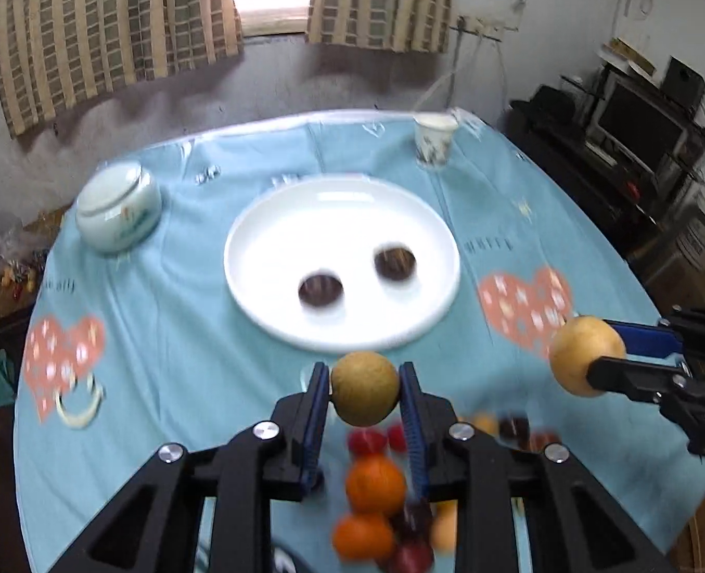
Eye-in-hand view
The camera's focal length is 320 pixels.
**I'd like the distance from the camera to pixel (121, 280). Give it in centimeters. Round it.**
32 cm

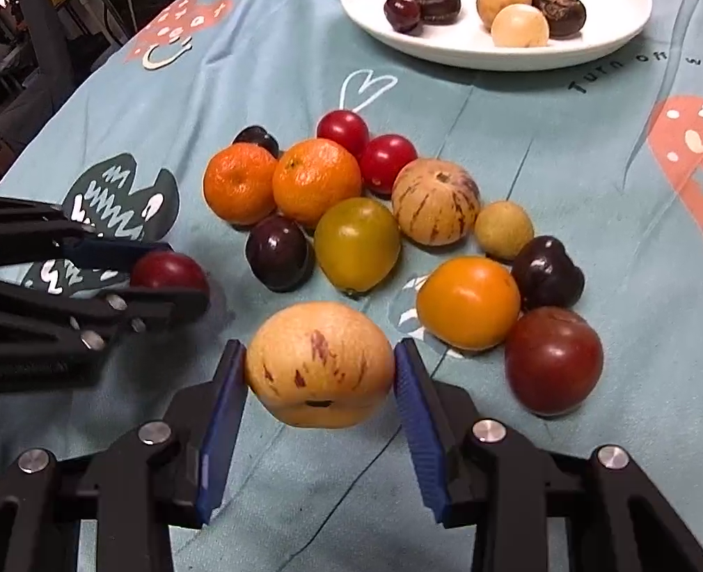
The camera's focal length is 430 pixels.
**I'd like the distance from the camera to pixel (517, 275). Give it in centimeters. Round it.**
17 cm

